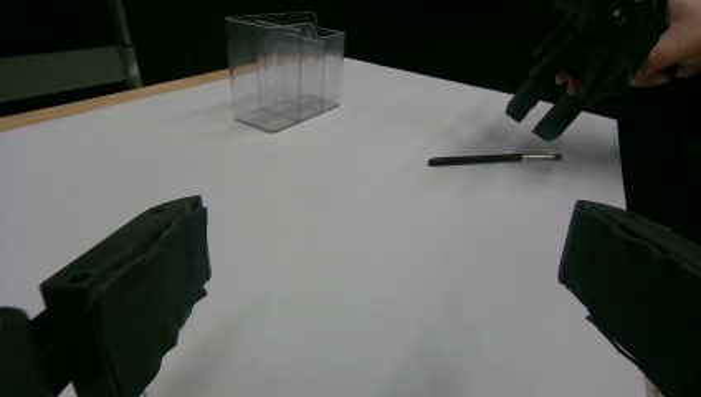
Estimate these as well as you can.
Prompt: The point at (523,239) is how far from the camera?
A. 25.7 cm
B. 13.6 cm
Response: A

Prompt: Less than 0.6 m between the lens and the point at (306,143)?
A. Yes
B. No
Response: A

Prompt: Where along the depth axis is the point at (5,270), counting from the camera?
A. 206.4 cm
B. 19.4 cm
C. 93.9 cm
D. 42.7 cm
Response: B

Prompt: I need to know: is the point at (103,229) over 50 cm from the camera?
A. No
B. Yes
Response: A

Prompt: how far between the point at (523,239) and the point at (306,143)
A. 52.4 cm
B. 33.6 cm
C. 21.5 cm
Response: C

